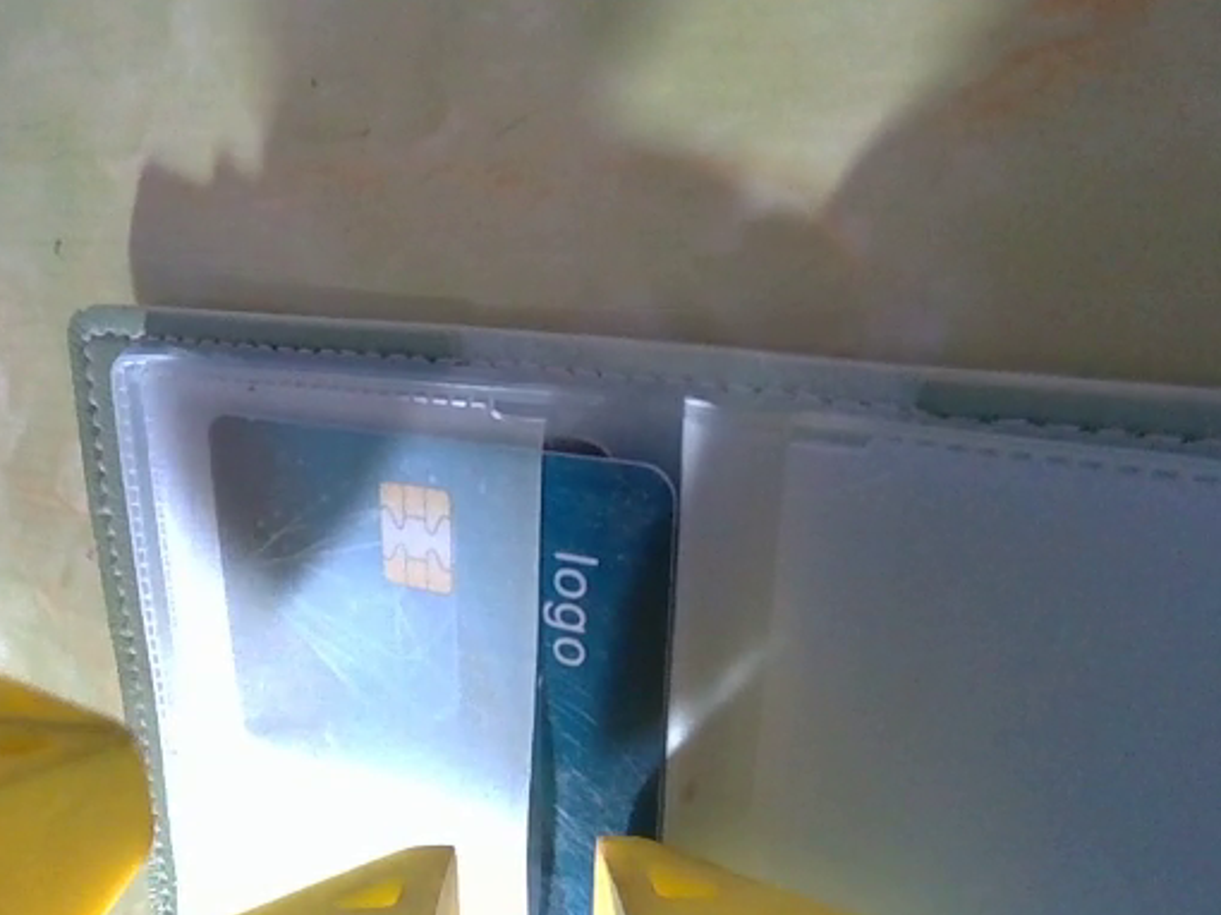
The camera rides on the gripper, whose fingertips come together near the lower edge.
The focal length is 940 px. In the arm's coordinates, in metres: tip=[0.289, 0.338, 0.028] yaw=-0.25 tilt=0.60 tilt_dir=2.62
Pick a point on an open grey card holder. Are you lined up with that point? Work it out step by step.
Open grey card holder: at (982, 734)
Going straight down, the gripper lands at: (553, 859)
Error right in the picture ≈ 0.038 m
Error up in the picture ≈ 0.022 m
Picture right, in the arm's axes = (cos(yaw), sin(yaw)) = (cos(-0.25), sin(-0.25)) = (0.969, -0.247)
Picture up, in the arm's axes = (-sin(yaw), cos(yaw)) = (0.247, 0.969)
Move = error right × picture right + error up × picture up = 0.038 × (0.969, -0.247) + 0.022 × (0.247, 0.969) = (0.042, 0.012) m
New position = tip + move = (0.289, 0.338) + (0.042, 0.012) = (0.331, 0.350) m
Distance to move = √(0.042² + 0.012²) = 0.044 m
Lined up (within 0.02 m)? 0.044 ≥ 0.02, so no
